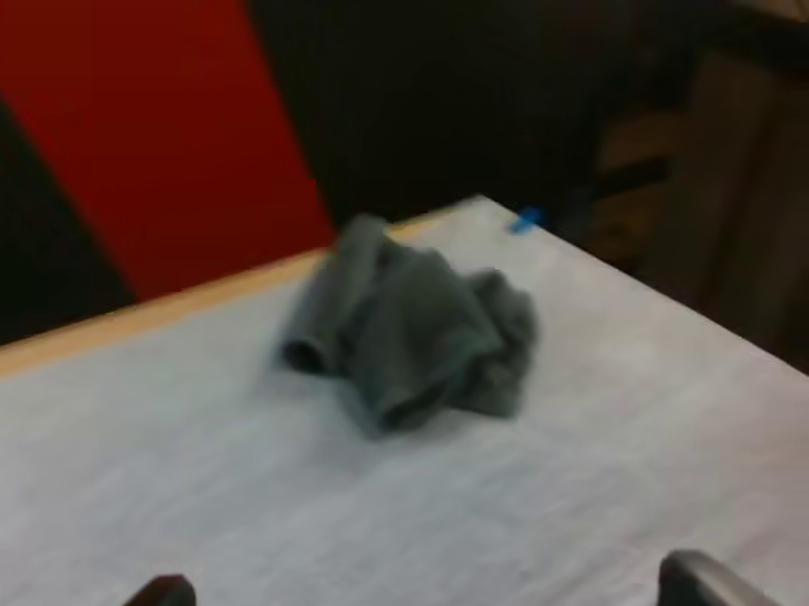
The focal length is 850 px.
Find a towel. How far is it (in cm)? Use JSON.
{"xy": [424, 337], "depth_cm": 66.0}
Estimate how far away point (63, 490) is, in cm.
52.9
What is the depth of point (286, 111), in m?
0.975
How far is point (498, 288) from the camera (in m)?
0.737
